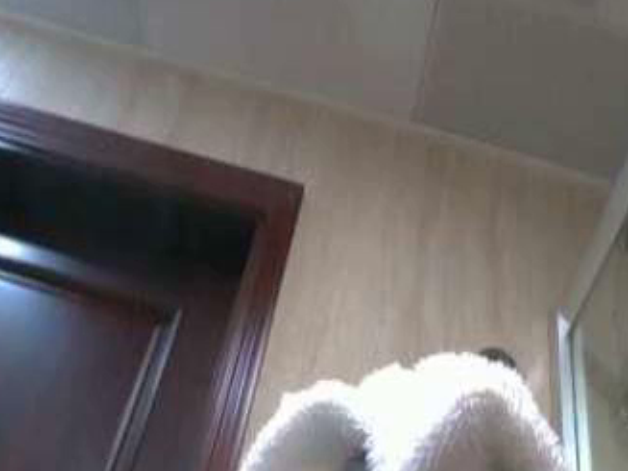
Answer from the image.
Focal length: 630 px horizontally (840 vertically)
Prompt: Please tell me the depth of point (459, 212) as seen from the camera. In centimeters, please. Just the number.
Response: 128.1

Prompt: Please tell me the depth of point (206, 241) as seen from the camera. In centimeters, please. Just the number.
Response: 126.1

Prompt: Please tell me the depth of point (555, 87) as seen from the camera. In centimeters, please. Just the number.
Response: 124.9

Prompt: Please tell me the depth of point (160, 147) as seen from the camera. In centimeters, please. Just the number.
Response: 127.1

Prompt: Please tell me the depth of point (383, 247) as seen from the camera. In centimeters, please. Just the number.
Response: 121.3

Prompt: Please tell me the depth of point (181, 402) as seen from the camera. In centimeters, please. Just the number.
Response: 112.4

